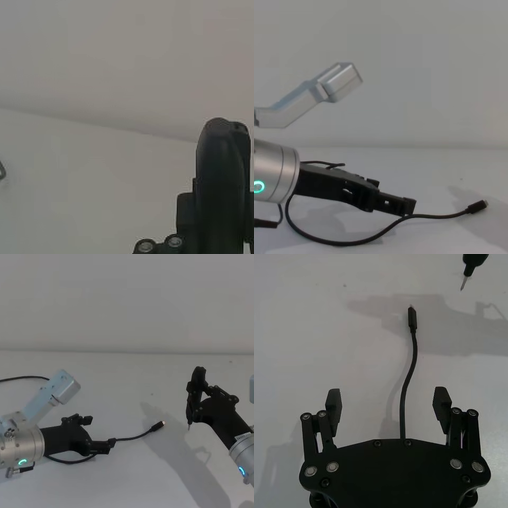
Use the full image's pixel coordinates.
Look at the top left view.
**distance the surface at [194, 235] and the dark screwdriver @ [224, 171]
(in centimeters) Just the number.**
2.7

**How far is the dark screwdriver @ [224, 171] from me, looking through this camera? (in centimeters) Just the number.**
14.8

**So how far away from us is the surface at [41, 156] in this picture? (in centimeters) Just the number.**
54.5

**What's the spatial distance between the surface at [209, 73] and the surface at [85, 103]? (in centimeters) Just the number.**
20.3

